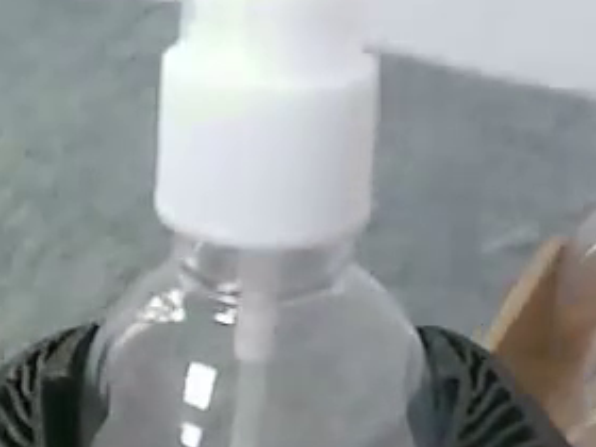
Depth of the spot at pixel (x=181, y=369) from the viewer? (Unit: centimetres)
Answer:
10.9 centimetres from the camera.
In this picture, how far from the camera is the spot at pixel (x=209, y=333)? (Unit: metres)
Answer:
About 0.107 metres from the camera.
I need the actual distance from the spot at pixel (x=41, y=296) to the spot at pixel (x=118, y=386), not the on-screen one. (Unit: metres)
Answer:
Best guess: 0.240 metres.
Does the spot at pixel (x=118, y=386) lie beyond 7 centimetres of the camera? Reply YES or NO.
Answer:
YES
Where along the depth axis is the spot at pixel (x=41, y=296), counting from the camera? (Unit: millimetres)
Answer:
Around 343 millimetres.
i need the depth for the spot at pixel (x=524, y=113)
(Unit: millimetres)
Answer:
The camera is 468 millimetres from the spot at pixel (x=524, y=113).
